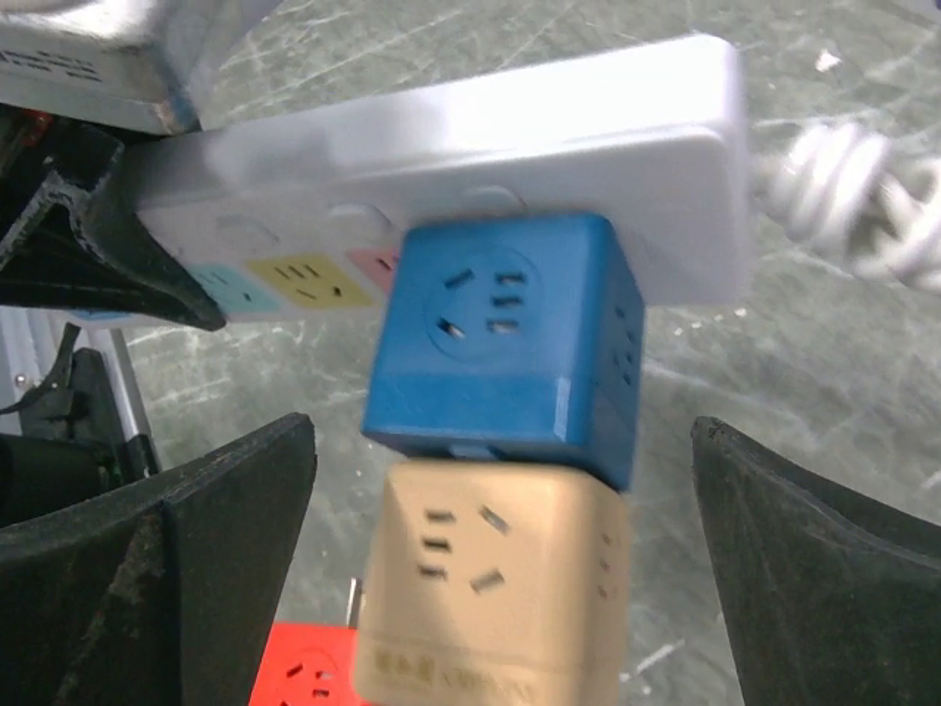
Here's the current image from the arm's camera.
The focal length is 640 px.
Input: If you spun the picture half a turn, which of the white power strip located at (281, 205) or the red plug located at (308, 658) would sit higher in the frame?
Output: the red plug
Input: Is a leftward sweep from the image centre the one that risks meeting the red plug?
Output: yes
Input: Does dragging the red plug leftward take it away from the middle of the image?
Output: yes
